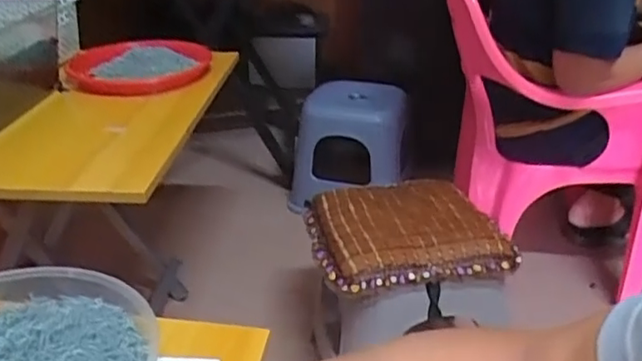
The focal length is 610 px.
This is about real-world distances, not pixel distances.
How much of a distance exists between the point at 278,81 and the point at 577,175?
1182 mm

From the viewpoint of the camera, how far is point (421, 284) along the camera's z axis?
35.22 inches

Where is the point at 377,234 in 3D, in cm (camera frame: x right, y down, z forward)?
(8.9, 8.5, 97.0)

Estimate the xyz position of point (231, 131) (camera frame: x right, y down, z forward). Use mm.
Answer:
(-273, -149, 1864)

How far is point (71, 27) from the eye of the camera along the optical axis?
1.219 meters

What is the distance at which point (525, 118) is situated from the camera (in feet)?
3.867

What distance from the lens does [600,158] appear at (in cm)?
117.7

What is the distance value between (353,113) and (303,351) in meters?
0.608

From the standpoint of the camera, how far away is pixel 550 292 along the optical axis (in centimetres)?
140.6

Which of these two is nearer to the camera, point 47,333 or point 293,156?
point 47,333

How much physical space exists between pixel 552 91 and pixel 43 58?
2.933 feet

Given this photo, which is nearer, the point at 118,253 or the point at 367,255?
the point at 367,255

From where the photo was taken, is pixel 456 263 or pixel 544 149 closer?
pixel 456 263

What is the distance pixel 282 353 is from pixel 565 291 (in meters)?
0.664

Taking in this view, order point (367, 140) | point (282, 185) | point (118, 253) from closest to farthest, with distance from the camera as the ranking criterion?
point (118, 253)
point (367, 140)
point (282, 185)

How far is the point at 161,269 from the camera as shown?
4.424 feet

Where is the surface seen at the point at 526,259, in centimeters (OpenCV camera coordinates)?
(49.7, 19.2, 147.3)

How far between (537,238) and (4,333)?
1.245 metres

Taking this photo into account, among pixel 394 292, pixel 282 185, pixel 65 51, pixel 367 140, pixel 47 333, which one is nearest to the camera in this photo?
pixel 47 333

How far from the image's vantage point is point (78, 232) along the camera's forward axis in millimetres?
1269

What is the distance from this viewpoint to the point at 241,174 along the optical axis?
1.779 metres

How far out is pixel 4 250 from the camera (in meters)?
1.024

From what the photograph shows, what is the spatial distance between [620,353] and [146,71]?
0.950 meters
